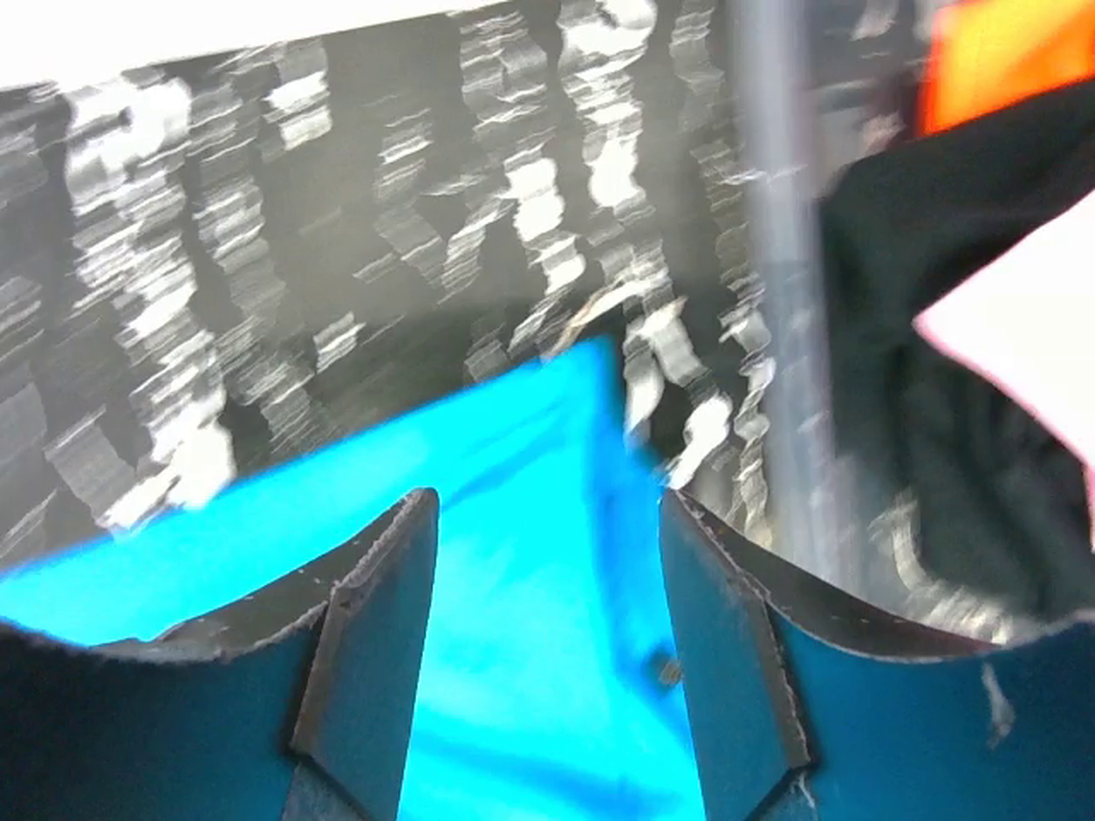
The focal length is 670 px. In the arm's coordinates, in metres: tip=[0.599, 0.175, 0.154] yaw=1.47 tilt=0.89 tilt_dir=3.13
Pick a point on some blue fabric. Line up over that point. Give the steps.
Blue fabric: at (544, 722)
Spot straight below the gripper: (587, 467)
Gap right in the image ~ -0.019 m
Gap up in the image ~ -0.108 m
Image right, in the arm's axes = (cos(yaw), sin(yaw)) = (cos(1.47), sin(1.47)) = (0.101, 0.995)
Image up, in the arm's axes = (-sin(yaw), cos(yaw)) = (-0.995, 0.101)
Move = gap right * image right + gap up * image up = -0.019 * (0.101, 0.995) + (-0.108) * (-0.995, 0.101) = (0.106, -0.030) m
Goal = tip + move = (0.599, 0.175) + (0.106, -0.030) = (0.705, 0.145) m
Length of the move = sqrt(0.106**2 + (-0.030)**2) = 0.110 m
Lined up before moving (within 0.02 m)? 0.110 >= 0.02, so no
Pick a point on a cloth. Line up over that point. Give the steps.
Cloth: at (926, 212)
Spot straight below the gripper: (587, 467)
Gap right in the image ~ 0.119 m
Gap up in the image ~ 0.087 m
Image right, in the arm's axes = (cos(yaw), sin(yaw)) = (cos(1.47), sin(1.47)) = (0.101, 0.995)
Image up, in the arm's axes = (-sin(yaw), cos(yaw)) = (-0.995, 0.101)
Move = gap right * image right + gap up * image up = 0.119 * (0.101, 0.995) + 0.087 * (-0.995, 0.101) = (-0.075, 0.127) m
Goal = tip + move = (0.599, 0.175) + (-0.075, 0.127) = (0.524, 0.302) m
Length of the move = sqrt((-0.075)**2 + 0.127**2) = 0.147 m
Lined up before moving (within 0.02 m)? 0.147 >= 0.02, so no
